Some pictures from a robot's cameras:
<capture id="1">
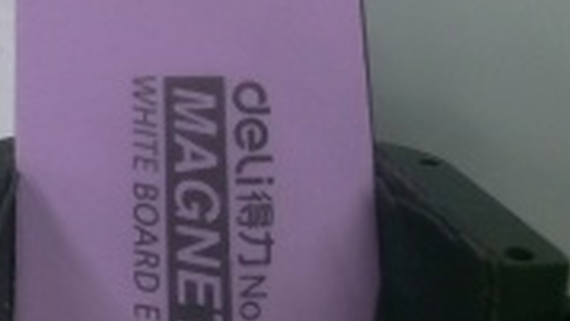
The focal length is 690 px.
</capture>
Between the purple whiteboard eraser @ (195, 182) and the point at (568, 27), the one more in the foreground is the purple whiteboard eraser @ (195, 182).
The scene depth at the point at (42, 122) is 87 mm.
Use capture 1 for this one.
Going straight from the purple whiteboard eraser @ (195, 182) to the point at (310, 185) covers 15 mm.
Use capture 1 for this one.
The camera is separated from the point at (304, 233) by 91 mm.
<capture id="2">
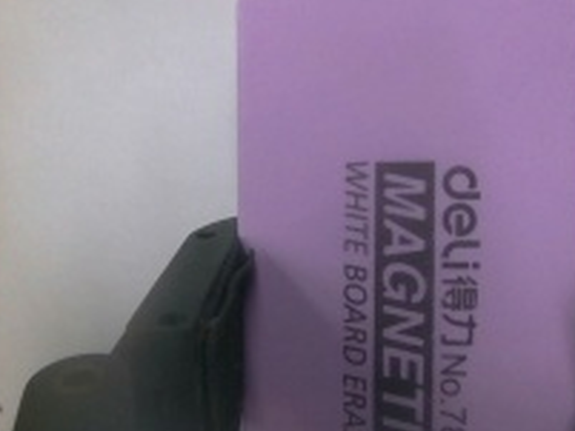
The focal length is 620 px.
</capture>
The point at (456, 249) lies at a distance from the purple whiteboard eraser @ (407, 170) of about 13 mm.
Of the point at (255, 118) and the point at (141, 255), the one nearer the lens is the point at (255, 118).
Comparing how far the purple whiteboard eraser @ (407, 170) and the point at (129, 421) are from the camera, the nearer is the point at (129, 421).
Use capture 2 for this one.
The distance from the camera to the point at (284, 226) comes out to 92 mm.
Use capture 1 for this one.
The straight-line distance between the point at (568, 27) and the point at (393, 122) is 39 mm.
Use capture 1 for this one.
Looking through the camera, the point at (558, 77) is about 134 mm away.
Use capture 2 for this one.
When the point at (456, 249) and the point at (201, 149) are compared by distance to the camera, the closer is the point at (456, 249).
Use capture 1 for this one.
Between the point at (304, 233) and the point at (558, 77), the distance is 66 mm.
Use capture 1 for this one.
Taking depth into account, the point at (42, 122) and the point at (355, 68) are 42 mm apart.
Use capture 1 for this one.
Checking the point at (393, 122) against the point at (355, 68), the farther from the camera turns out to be the point at (393, 122).
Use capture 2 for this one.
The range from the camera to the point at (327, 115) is 90 mm.
